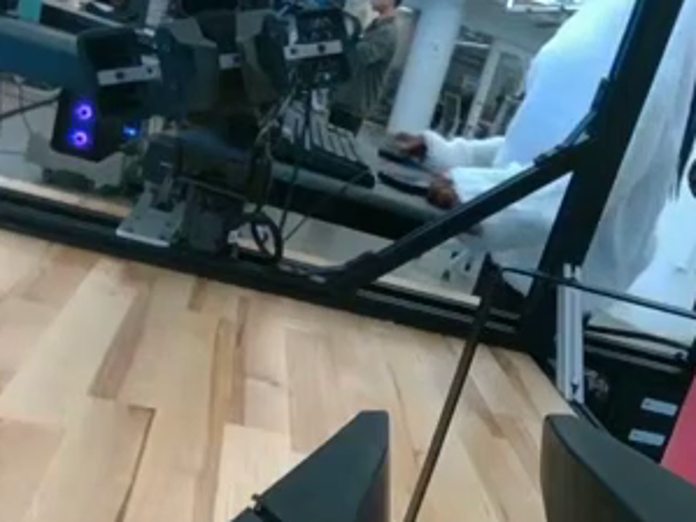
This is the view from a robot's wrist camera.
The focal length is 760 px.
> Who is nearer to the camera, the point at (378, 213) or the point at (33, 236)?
The point at (33, 236).
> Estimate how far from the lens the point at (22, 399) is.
~47.6 centimeters.
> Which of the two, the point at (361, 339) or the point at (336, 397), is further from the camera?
The point at (361, 339).
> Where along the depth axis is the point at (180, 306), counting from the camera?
~70.3 centimeters.
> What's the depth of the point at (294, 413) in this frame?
~56.6 centimeters.
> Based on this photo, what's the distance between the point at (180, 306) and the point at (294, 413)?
~19.2 centimeters.
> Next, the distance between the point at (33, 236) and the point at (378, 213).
~56.4 centimeters.
